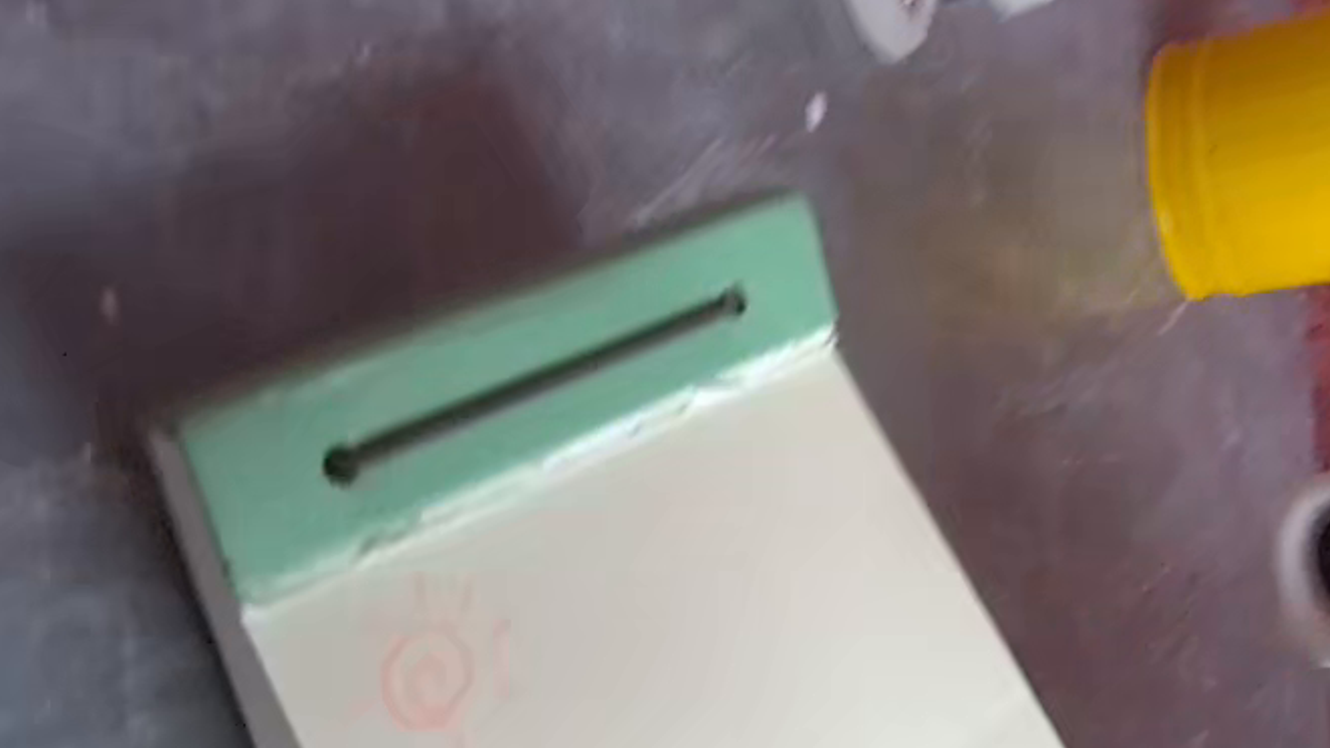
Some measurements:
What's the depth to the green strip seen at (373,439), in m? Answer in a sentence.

From the lens, the green strip seen at (373,439) is about 0.154m away.

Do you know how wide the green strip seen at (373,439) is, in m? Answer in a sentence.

A grasp on the green strip seen at (373,439) requires a jaw opening of about 0.020m.

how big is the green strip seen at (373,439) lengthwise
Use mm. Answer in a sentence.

The estimate for the length of the green strip seen at (373,439) is 88mm.

